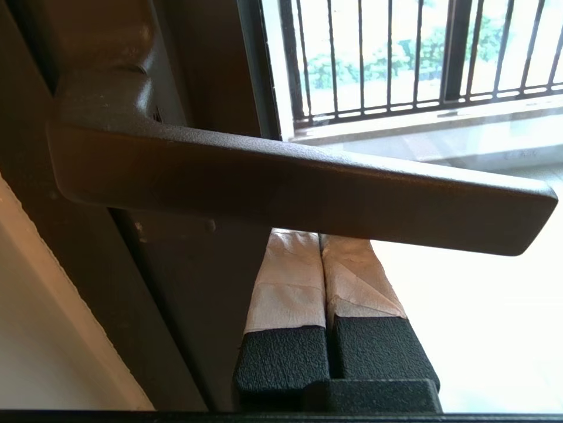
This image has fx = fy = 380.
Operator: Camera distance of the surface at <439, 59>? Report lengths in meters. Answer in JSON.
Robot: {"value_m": 1.570}
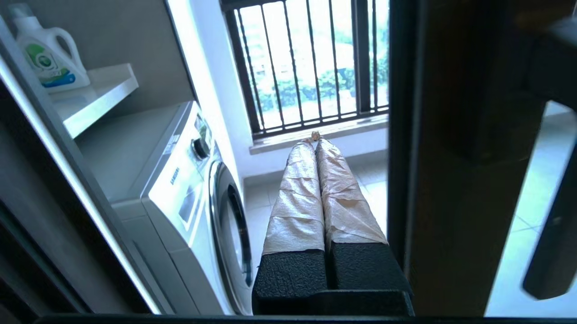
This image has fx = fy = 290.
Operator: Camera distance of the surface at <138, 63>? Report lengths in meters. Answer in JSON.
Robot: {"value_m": 0.879}
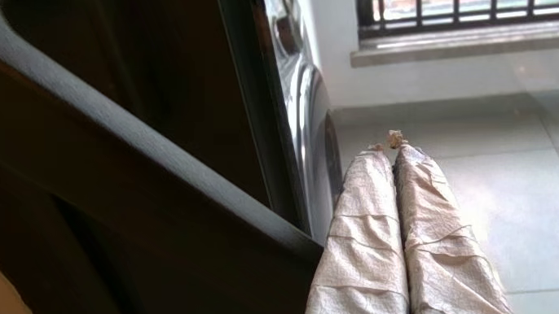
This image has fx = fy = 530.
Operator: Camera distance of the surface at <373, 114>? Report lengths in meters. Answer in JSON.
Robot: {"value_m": 1.771}
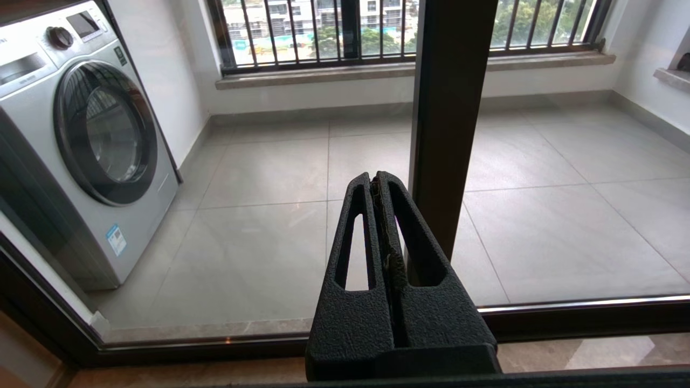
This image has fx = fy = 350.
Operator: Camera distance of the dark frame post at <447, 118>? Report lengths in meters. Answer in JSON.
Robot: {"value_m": 0.455}
